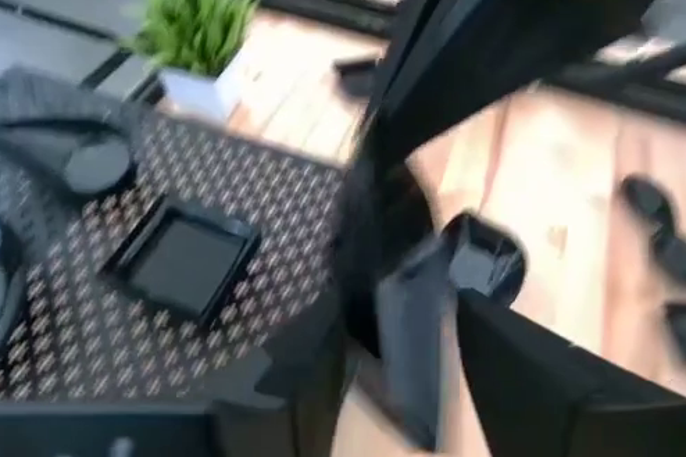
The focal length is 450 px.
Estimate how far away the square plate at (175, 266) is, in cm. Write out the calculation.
Real size ≈ 6.1 cm
Opposite edges: (155, 307), (205, 207)
Size in the image = √((205 - 155)² + (307 - 207)²) = 112 px
Distance from the camera = focal length · real size / size in the image = 450 · 6.1 / 112 = 24.5 cm
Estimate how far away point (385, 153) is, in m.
0.134
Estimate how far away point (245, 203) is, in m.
0.287
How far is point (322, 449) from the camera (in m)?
0.077
